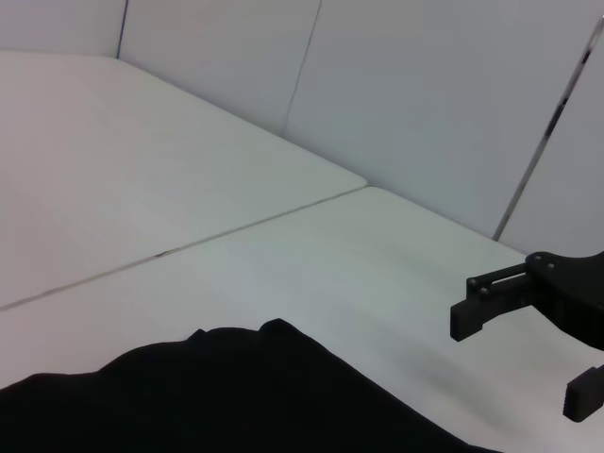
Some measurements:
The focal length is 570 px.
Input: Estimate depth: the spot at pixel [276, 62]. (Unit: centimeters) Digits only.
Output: 94.2
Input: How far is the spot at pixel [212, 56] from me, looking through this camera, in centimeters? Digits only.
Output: 100.0
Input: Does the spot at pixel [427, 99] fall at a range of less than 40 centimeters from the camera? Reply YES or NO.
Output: NO
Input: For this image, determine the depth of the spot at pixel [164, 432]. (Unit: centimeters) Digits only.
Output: 32.3
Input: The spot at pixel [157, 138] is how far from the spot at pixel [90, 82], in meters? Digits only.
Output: 0.212
